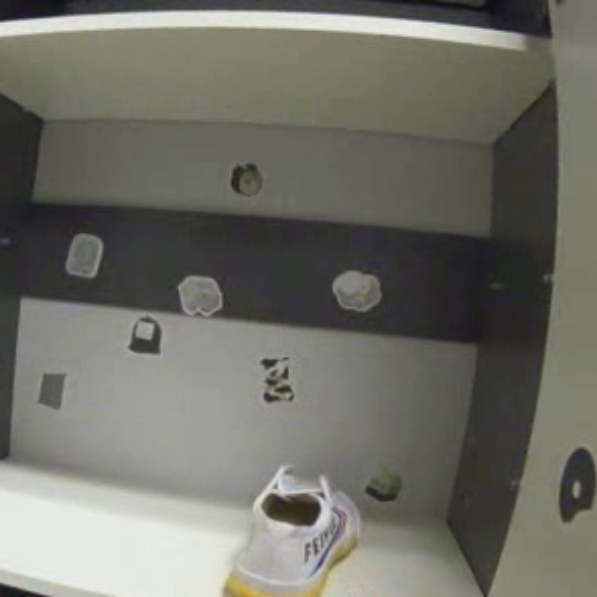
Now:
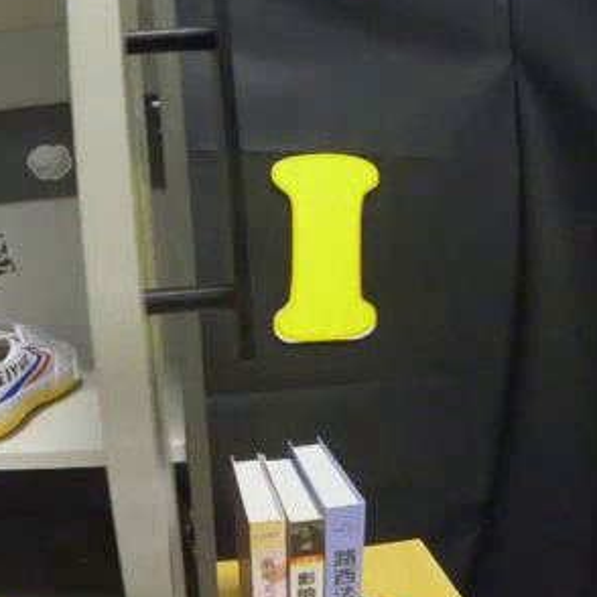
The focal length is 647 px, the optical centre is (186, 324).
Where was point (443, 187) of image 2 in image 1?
out of view
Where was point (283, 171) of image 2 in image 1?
hidden
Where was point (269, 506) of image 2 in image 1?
out of view
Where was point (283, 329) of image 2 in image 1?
hidden
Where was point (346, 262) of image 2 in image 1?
hidden
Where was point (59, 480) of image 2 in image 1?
out of view
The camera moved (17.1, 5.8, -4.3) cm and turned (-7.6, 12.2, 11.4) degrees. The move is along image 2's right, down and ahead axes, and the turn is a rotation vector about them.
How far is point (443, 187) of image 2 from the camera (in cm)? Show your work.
In image 1: out of view, so can't triangulate
Depth by eye ≈ 100.5 cm
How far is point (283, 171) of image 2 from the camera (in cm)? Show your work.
In image 1: hidden, so can't triangulate
Depth by eye ≈ 96.4 cm
